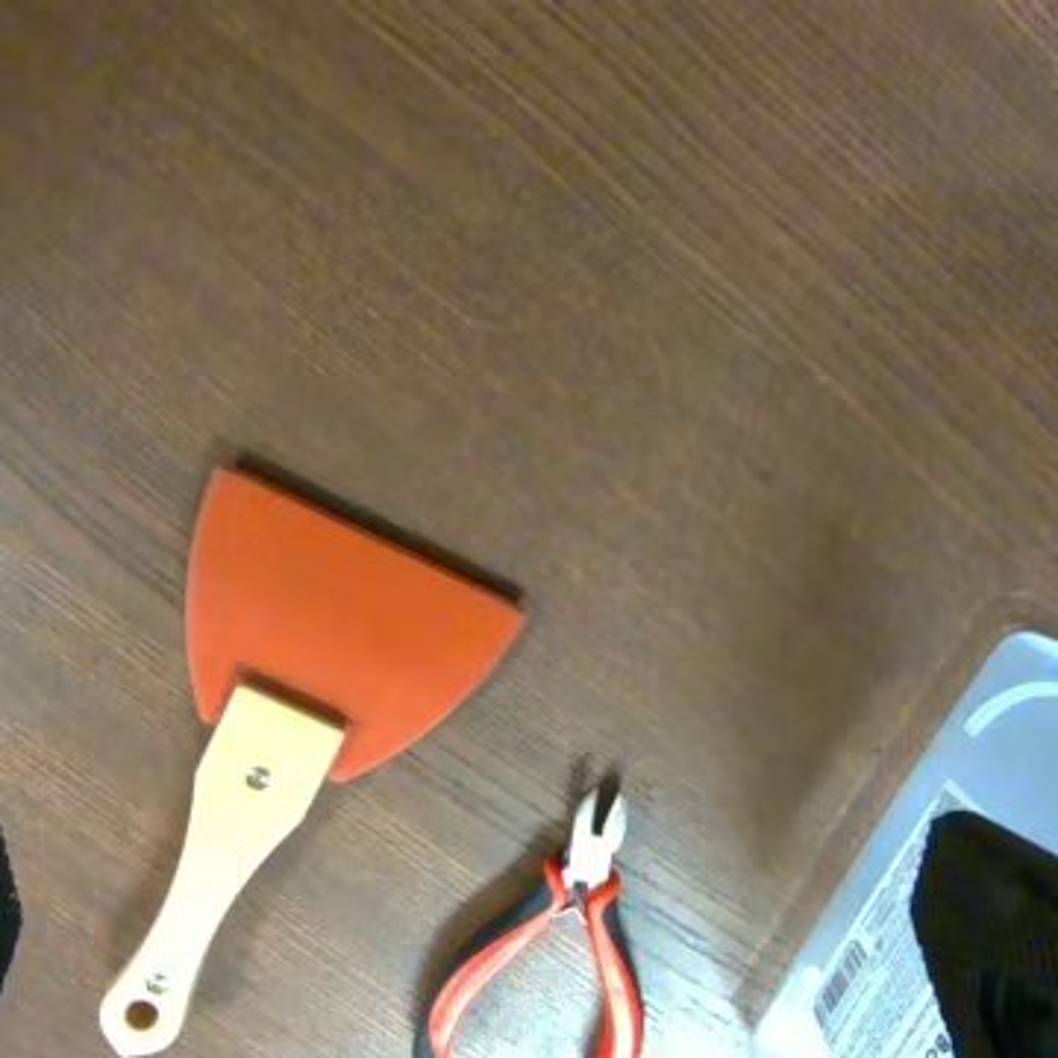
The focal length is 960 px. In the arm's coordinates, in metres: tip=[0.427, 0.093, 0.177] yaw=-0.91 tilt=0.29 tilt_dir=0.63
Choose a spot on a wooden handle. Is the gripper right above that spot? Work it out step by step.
Wooden handle: pixel (271, 750)
Going straight down, the gripper lands at: (465, 540)
Offset right in the picture ~ -0.055 m
Offset up in the picture ~ -0.060 m
Picture right, in the arm's axes = (cos(yaw), sin(yaw)) = (cos(-0.91), sin(-0.91)) = (0.614, -0.790)
Picture up, in the arm's axes = (-sin(yaw), cos(yaw)) = (0.790, 0.614)
Move = offset right * picture right + offset up * picture up = -0.055 * (0.614, -0.790) + (-0.060) * (0.790, 0.614) = (-0.081, 0.007) m
Target = tip + move = (0.427, 0.093) + (-0.081, 0.007) = (0.346, 0.100) m
Distance to move = sqrt((-0.081)**2 + 0.007**2) = 0.081 m
Lined up (within 0.02 m)? 0.081 >= 0.02, so no
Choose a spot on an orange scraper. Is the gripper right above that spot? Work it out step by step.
Orange scraper: pixel (348, 636)
Going straight down, the gripper lands at: (465, 540)
Offset right in the picture ~ -0.034 m
Offset up in the picture ~ -0.027 m
Picture right, in the arm's axes = (cos(yaw), sin(yaw)) = (cos(-0.91), sin(-0.91)) = (0.614, -0.790)
Picture up, in the arm's axes = (-sin(yaw), cos(yaw)) = (0.790, 0.614)
Move = offset right * picture right + offset up * picture up = -0.034 * (0.614, -0.790) + (-0.027) * (0.790, 0.614) = (-0.042, 0.010) m
Target = tip + move = (0.427, 0.093) + (-0.042, 0.010) = (0.385, 0.103) m
Distance to move = sqrt((-0.042)**2 + 0.010**2) = 0.043 m
Lined up (within 0.02 m)? 0.043 >= 0.02, so no
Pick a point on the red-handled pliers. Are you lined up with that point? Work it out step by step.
Red-handled pliers: pixel (577, 871)
Going straight down, the gripper lands at: (465, 540)
Offset right in the picture ~ 0.035 m
Offset up in the picture ~ -0.102 m
Picture right, in the arm's axes = (cos(yaw), sin(yaw)) = (cos(-0.91), sin(-0.91)) = (0.614, -0.790)
Picture up, in the arm's axes = (-sin(yaw), cos(yaw)) = (0.790, 0.614)
Move = offset right * picture right + offset up * picture up = 0.035 * (0.614, -0.790) + (-0.102) * (0.790, 0.614) = (-0.059, -0.090) m
Target = tip + move = (0.427, 0.093) + (-0.059, -0.090) = (0.368, 0.003) m
Distance to move = sqrt((-0.059)**2 + (-0.090)**2) = 0.108 m
Lined up (within 0.02 m)? 0.108 >= 0.02, so no
